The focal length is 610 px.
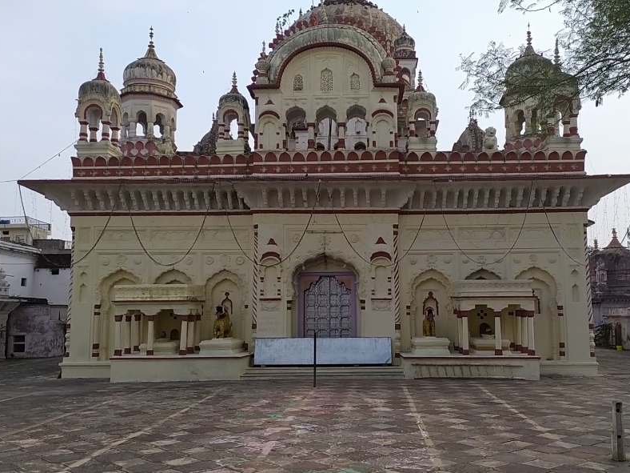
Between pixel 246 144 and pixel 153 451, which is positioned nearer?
pixel 153 451

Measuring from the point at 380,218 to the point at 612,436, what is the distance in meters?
9.58

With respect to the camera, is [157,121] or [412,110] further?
[157,121]

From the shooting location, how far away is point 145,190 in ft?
52.4

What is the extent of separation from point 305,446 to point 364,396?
398cm

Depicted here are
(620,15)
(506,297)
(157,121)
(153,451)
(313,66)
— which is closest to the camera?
(620,15)

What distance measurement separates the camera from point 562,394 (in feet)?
35.7

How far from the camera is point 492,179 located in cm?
1499

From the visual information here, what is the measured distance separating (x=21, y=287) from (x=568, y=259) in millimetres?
23619

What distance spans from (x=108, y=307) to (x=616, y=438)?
1316 cm

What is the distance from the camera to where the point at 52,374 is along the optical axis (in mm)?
16860

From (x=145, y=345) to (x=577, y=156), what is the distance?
456 inches

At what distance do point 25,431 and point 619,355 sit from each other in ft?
67.3

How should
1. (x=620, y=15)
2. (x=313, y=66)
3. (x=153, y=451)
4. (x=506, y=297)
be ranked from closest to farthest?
(x=620, y=15)
(x=153, y=451)
(x=506, y=297)
(x=313, y=66)

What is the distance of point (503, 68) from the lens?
6.63m

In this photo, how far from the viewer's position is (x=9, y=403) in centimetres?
1077

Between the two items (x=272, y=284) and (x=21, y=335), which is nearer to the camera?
(x=272, y=284)

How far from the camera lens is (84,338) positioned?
15853 mm

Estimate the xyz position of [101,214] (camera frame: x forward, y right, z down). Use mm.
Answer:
(16290, -5518, -563)

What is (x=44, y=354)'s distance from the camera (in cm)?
2470

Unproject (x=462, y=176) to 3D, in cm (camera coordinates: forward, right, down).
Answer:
(1512, 368, -150)

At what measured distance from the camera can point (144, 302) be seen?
48.1ft

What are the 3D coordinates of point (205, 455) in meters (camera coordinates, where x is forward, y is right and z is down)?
(6.43, -1.12, 2.27)
